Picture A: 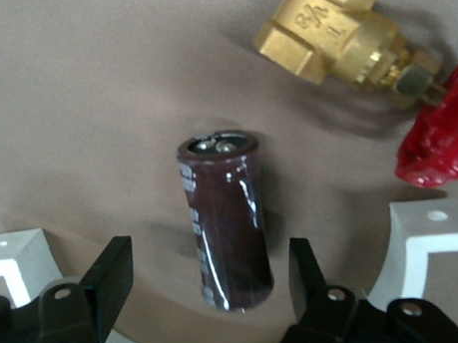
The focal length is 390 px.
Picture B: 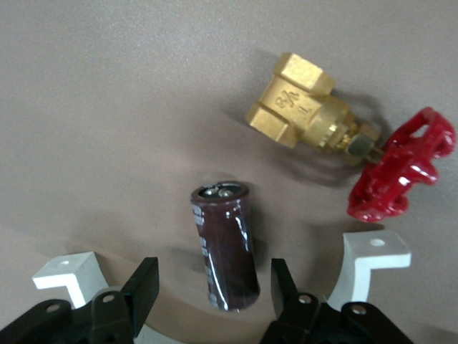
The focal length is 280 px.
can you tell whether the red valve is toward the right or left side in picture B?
right
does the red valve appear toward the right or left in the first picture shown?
right
